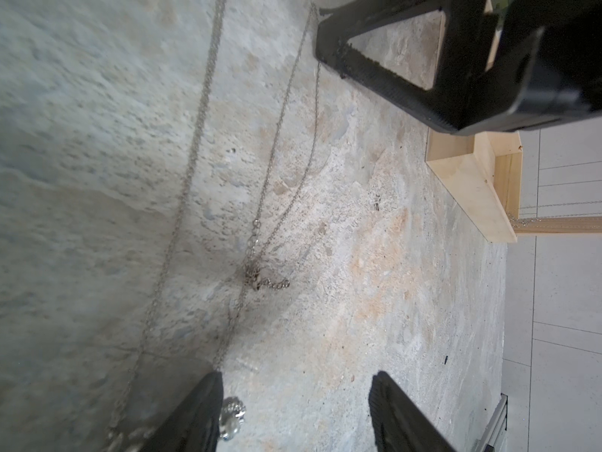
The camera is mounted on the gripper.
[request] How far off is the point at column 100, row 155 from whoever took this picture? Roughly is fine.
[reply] Approximately 7 cm.
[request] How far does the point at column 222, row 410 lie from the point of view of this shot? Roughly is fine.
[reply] Approximately 10 cm.
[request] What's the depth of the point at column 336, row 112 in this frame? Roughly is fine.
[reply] Approximately 15 cm.
